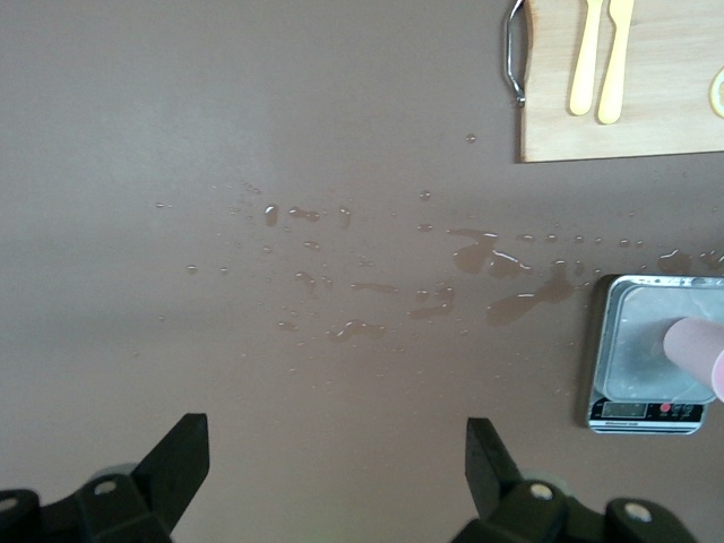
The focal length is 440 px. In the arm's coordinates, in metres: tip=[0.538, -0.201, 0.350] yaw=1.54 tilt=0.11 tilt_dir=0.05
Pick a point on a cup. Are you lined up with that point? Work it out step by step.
Cup: at (696, 354)
Where the gripper would land: (353, 270)
Error right in the picture ≈ 0.348 m
Error up in the picture ≈ -0.078 m
Picture right, in the arm's axes = (cos(yaw), sin(yaw)) = (cos(1.54), sin(1.54)) = (0.031, 1.000)
Picture up, in the arm's axes = (-sin(yaw), cos(yaw)) = (-1.000, 0.031)
Move = error right × picture right + error up × picture up = 0.348 × (0.031, 1.000) + (-0.078) × (-1.000, 0.031) = (0.089, 0.346) m
New position = tip + move = (0.538, -0.201) + (0.089, 0.346) = (0.627, 0.145) m
Length of the move = √(0.089² + 0.346²) = 0.357 m
Lined up (within 0.02 m)? 0.357 ≥ 0.02, so no
